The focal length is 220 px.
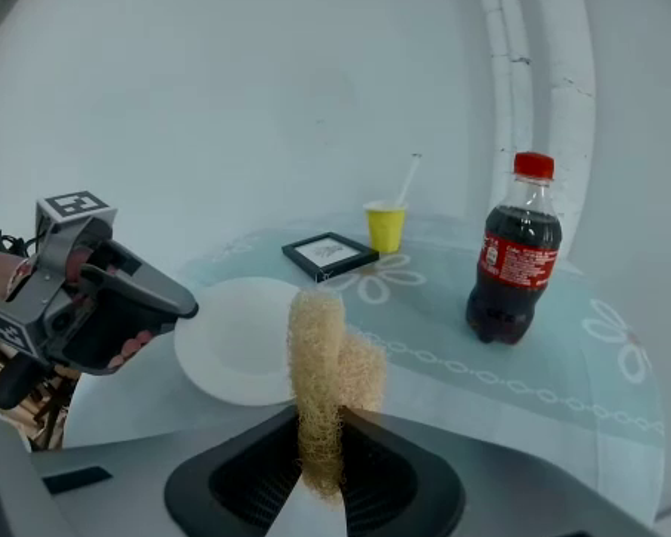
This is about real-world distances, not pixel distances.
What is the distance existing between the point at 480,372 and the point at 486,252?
0.324 ft

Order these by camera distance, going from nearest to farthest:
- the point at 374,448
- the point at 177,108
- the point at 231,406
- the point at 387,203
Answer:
the point at 374,448 → the point at 231,406 → the point at 387,203 → the point at 177,108

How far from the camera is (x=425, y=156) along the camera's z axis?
729 mm

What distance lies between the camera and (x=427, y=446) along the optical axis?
60 mm

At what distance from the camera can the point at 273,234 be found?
56.6 centimetres

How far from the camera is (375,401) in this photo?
0.105m

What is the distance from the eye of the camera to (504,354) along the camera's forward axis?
0.170m

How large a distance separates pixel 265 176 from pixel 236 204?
0.504 feet

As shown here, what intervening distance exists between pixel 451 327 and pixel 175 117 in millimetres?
1002

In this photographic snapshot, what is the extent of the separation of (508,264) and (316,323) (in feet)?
0.485

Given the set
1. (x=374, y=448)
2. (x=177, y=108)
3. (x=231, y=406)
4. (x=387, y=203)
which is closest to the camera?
(x=374, y=448)

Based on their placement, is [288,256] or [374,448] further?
[288,256]

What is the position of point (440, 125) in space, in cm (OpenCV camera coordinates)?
(35.9, -49.4, 68.3)

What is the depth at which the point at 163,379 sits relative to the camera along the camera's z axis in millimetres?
174

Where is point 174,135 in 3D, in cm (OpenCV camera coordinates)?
(-56.8, -50.6, 65.0)

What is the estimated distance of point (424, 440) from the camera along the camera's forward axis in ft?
0.208

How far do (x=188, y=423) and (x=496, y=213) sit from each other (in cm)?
29.9

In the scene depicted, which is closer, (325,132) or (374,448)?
(374,448)

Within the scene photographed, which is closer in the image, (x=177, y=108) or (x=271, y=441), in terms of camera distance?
(x=271, y=441)

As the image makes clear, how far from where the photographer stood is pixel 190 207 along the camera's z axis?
768 mm

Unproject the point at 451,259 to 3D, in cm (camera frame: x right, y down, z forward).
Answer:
(18.3, -1.7, 33.9)

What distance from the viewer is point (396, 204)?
366 mm
